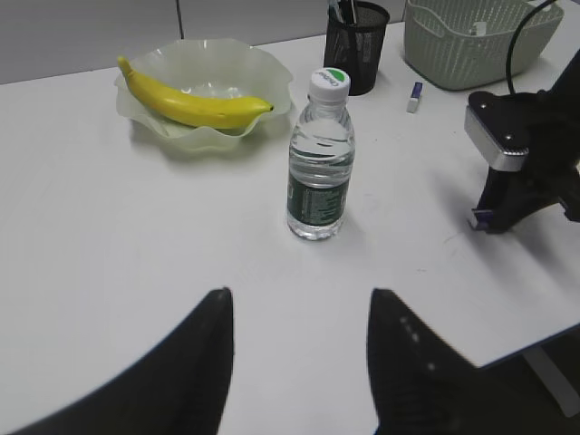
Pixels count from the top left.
Check the distance from my fingertips to the bottle @ (x=323, y=136). I need it in mm.
Estimated at 260mm.
